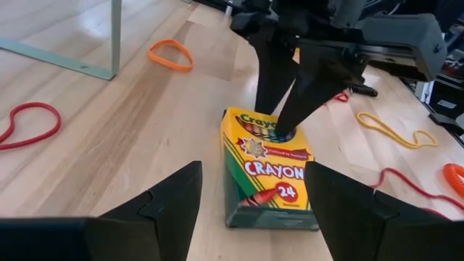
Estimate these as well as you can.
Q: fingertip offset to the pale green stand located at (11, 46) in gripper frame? Left: 8.5 inches, then up: 2.2 inches, then forward: 5.2 inches.
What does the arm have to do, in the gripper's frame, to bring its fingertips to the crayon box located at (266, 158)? Right: 0.6 inches, then down: 0.9 inches, then forward: 2.5 inches.
